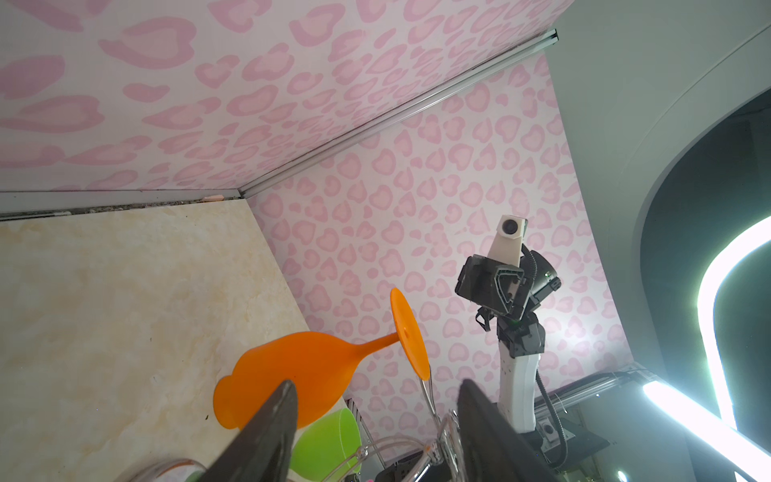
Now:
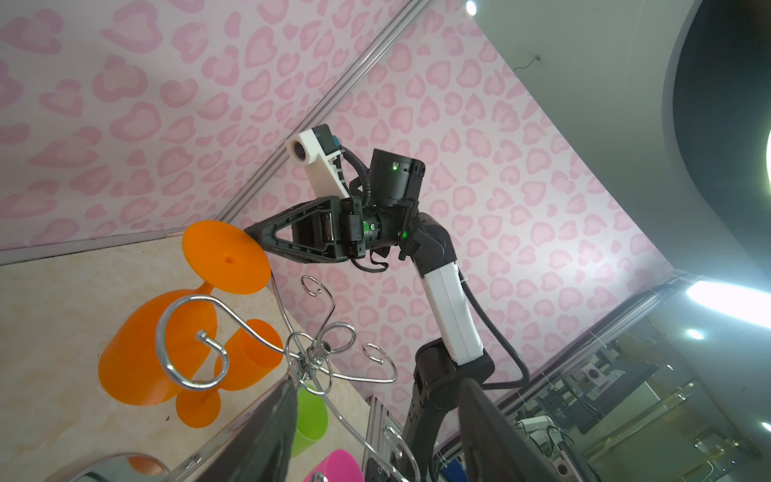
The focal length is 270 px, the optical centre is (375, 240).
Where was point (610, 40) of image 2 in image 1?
[623, 132]
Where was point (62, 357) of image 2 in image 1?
[120, 339]
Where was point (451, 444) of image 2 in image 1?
[410, 458]
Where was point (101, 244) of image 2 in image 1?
[150, 199]
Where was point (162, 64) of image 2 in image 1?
[312, 57]
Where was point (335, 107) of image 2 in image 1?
[403, 120]
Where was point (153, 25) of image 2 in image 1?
[332, 25]
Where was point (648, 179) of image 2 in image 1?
[607, 258]
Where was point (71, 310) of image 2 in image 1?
[127, 281]
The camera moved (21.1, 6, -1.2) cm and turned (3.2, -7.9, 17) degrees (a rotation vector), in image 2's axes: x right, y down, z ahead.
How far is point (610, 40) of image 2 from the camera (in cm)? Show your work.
Match in image 1: (623, 132)
Lens distortion: small, but non-square pixels can throw off triangulation
Estimated depth: about 164.8 cm
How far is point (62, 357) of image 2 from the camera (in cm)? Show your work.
Match in image 1: (120, 339)
Lens distortion: small
Without the rotation = (120, 339) rotated by (-3.2, 7.9, -17) degrees = (214, 406)
Shift in x = 214 - 62 = 152 px
Pixels from centre = 214 - 375 = -161 px
Depth = (focal length * move right - pixels from centre * move ahead) / shift = (270 * 21.1 - (-161) * (-1.2)) / 152 = (5697 - 193.2) / 152 = 5503.8 / 152 = 36.2 cm
